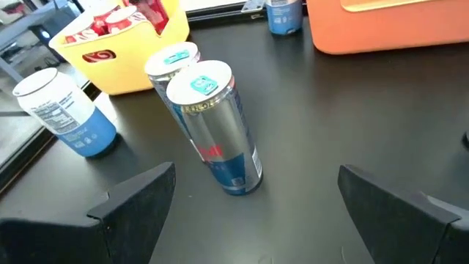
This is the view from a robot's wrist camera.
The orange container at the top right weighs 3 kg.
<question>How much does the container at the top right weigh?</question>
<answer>It weighs 3 kg.</answer>
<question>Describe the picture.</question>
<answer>An open gripper is over a dark tabletop with silver and blue cans, a yellow bin of red cans, and an orange container at the back.</answer>
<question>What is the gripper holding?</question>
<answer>The gripper isn't holding anything; its fingers are open.</answer>
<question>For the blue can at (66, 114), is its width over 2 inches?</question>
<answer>Yes</answer>
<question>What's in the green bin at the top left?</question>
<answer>The bin at the top left is yellow, not green, and it has red cans in it.</answer>
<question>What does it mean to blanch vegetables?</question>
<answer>It means boiling them briefly and then cooling them quickly in ice water.</answer>
